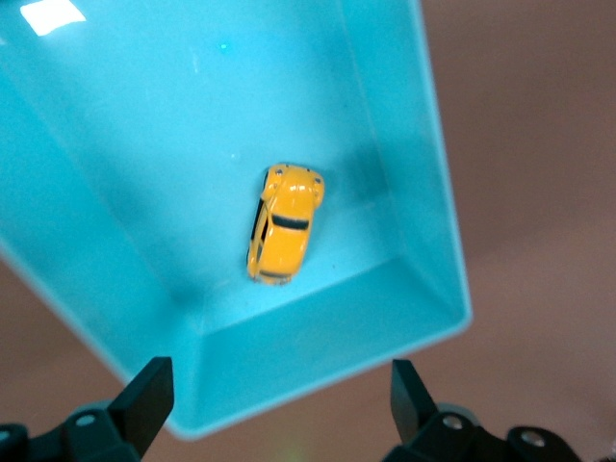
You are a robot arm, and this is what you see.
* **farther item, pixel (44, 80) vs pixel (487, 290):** pixel (487, 290)
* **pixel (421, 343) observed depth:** 0.295 m
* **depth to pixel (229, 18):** 0.257 m
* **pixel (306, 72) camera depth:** 0.283 m
